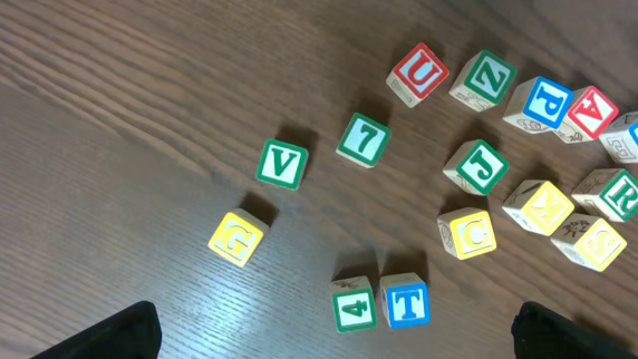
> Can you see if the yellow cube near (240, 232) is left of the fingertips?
yep
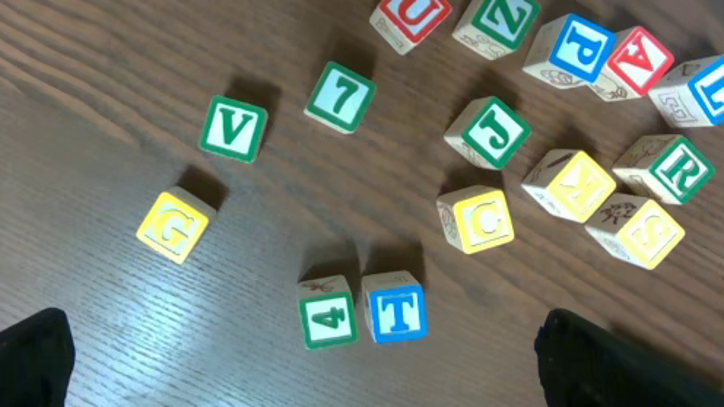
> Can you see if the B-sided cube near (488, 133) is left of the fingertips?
nope
